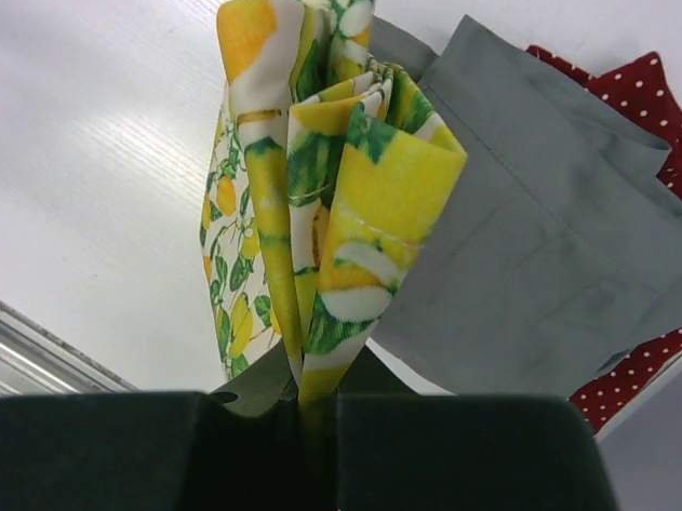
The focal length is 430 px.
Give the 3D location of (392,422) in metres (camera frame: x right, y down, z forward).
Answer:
(0.004, 0.013, 0.032)

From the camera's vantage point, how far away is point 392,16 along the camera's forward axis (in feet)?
0.949

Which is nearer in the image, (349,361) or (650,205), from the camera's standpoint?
(349,361)

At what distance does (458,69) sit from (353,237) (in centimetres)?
22.8

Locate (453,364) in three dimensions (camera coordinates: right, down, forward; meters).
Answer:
(0.082, 0.080, 0.311)

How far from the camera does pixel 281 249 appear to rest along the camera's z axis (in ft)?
0.276

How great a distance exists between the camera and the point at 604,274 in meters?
0.265

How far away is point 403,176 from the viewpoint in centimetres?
6.8

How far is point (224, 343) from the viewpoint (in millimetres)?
202

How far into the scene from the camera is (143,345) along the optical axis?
1.246 ft

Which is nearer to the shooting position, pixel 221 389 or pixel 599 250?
pixel 221 389

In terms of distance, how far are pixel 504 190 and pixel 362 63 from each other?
0.656ft

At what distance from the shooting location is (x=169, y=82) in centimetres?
31.6

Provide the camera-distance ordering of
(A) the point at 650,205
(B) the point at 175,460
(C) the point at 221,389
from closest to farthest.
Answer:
(B) the point at 175,460 < (C) the point at 221,389 < (A) the point at 650,205

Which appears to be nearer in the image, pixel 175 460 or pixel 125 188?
pixel 175 460

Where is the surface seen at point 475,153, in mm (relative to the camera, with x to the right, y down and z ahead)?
(84, -64, 267)

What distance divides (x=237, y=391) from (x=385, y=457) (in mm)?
52

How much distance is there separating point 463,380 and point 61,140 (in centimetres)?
36.2

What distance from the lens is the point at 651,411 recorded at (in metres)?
0.358

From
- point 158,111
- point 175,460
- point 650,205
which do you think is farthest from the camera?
point 158,111

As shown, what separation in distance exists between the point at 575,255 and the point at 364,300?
23.8cm

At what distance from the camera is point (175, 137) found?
1.070ft

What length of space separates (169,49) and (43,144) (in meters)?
0.131
